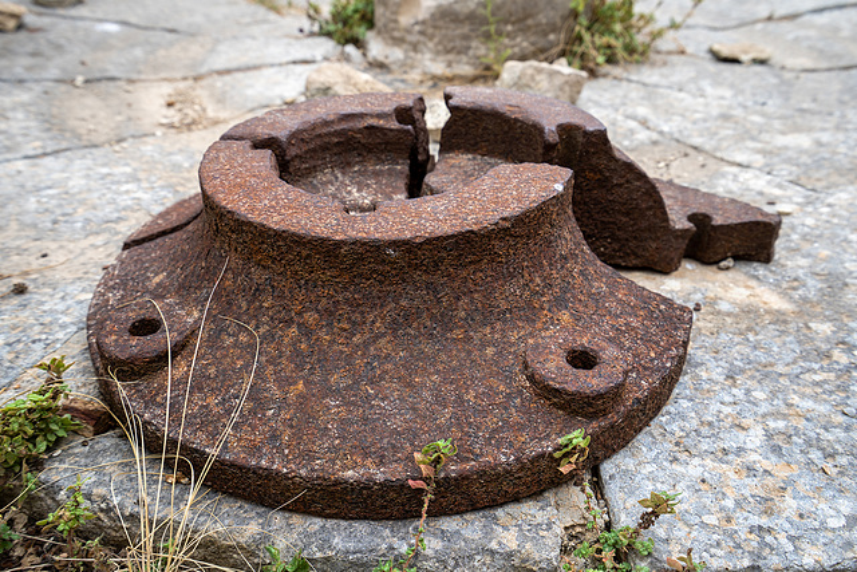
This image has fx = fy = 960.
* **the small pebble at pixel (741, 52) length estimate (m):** 0.106
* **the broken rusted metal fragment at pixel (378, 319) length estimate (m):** 0.440
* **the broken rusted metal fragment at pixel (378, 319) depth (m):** 0.706
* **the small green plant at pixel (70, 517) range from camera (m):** 0.673
